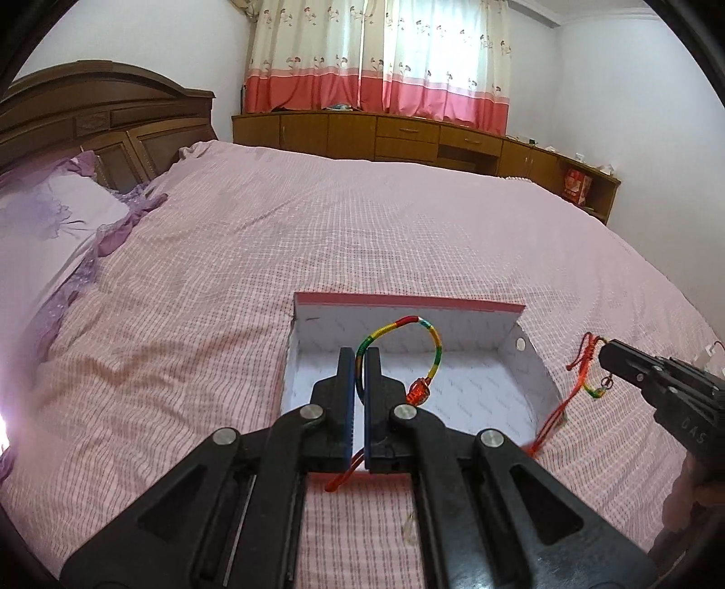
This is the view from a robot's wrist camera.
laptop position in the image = Can't see any laptop.
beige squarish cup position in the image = No beige squarish cup in this image.
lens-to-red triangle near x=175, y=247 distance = Not found.
